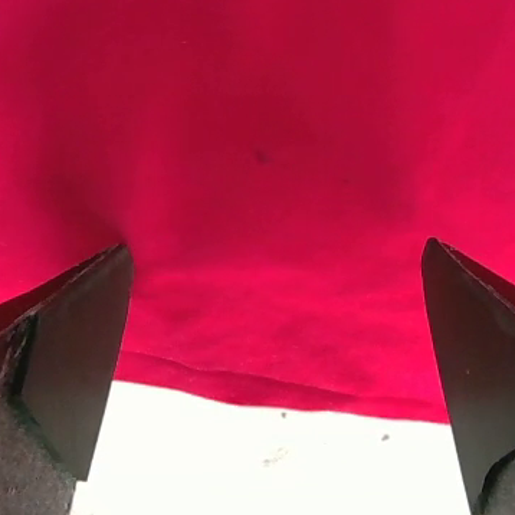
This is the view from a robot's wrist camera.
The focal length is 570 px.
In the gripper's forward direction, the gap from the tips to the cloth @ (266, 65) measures 24 mm.
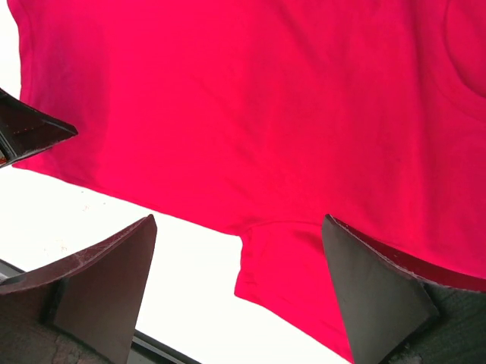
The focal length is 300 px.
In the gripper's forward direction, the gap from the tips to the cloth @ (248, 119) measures 158 mm.
